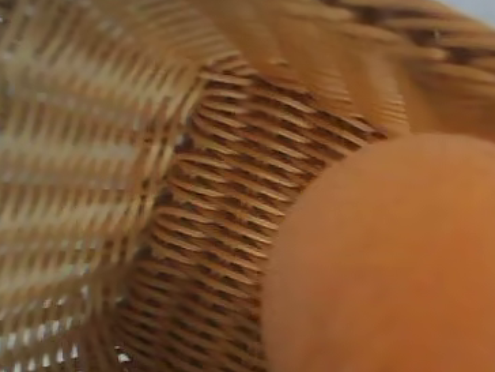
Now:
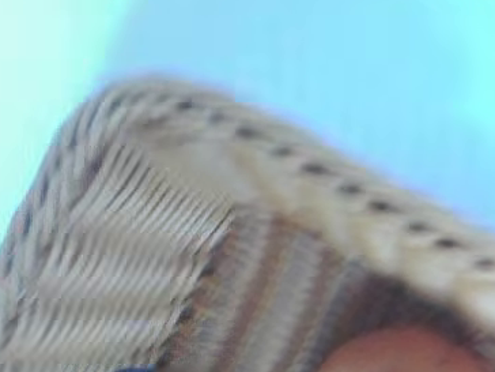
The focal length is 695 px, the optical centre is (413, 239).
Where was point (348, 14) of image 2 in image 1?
out of view
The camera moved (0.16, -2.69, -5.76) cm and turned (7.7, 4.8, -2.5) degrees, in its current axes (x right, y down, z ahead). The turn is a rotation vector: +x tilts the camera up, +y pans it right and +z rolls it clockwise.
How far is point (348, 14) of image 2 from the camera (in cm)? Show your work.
Match in image 1: out of view, so can't triangulate
Depth by eye ≈ 29.5 cm
